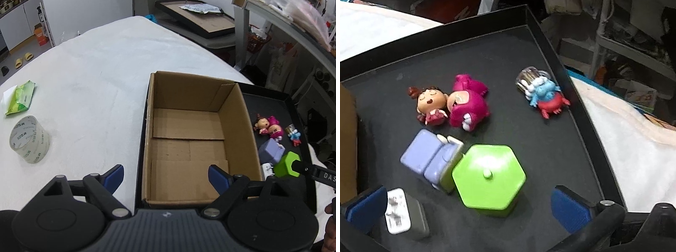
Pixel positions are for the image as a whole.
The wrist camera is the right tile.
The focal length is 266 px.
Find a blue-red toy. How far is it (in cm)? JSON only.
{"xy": [544, 96], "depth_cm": 25.8}
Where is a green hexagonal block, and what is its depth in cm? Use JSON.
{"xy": [488, 178], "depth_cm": 19.5}
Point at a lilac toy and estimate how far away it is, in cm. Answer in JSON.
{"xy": [430, 160], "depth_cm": 22.2}
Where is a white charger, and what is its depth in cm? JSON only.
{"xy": [403, 213], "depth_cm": 19.6}
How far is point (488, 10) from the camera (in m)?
0.69
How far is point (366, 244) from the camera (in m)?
0.06
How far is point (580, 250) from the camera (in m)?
0.06
